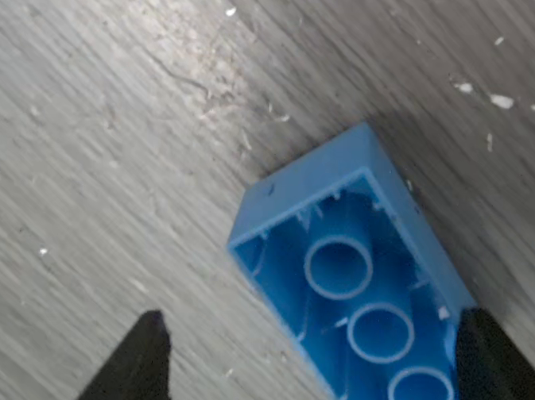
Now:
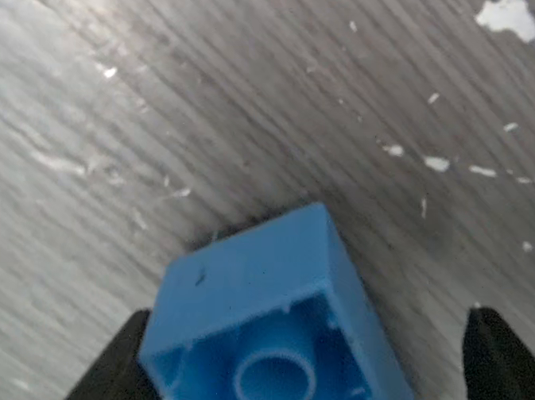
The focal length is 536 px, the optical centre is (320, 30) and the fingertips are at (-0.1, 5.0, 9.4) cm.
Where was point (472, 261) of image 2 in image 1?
out of view
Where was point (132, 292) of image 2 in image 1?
[235, 206]
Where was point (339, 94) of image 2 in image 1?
[417, 35]
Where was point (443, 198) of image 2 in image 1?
[508, 134]
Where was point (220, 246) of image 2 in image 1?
[301, 158]
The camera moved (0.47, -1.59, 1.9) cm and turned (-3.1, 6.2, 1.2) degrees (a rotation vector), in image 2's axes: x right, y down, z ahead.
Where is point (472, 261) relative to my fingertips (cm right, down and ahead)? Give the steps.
Same point in image 1: out of view, so can't triangulate
Depth ≈ 10.6 cm
Right of the camera ≈ 3.0 cm
Down from the camera ≈ 4.3 cm
Offset = (right, down, depth) − fingertips = (3.0, 4.3, 10.6) − (-0.1, 5.0, 9.4) = (3.1, -0.7, 1.2) cm
Between the fingers? maybe
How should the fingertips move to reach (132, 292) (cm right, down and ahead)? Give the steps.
Same point in image 1: (235, 206)
Lens distortion: small
Corrected for the turn = (235, 206) rotated by (3.1, -6.2, -1.2) degrees = (180, 180)
Shift in y = 180 − 292 = -112 px
Pixels from centre = 180 − 30 = 150 px
Depth = (focal length × move down − pixels from centre × move ahead) ÷ shift = (536 × (-1.59) − 150 × 1.9) ÷ (-112) = (-852.24 − 285) ÷ (-112) = -1137.24 ÷ (-112) = 10.2 cm
Right of the camera ≈ -3.6 cm
Down from the camera ≈ 4.7 cm
Offset = (right, down, depth) − fingertips = (-3.6, 4.7, 10.2) − (-0.1, 5.0, 9.4) = (-3.5, -0.3, 0.8) cm
Between the fingers? maybe
